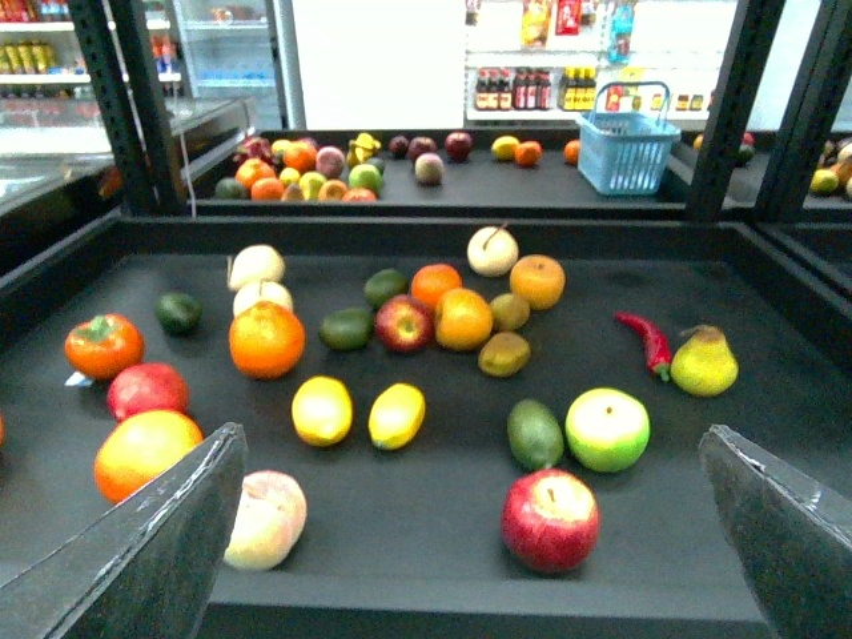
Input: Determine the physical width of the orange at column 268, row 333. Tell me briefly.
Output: Best guess: 3.7 inches.
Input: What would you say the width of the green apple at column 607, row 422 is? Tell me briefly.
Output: About 3.3 inches, judging by the image.
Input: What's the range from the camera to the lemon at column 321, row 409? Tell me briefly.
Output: Close to 22.9 inches.
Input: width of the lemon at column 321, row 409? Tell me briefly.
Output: roughly 2.6 inches
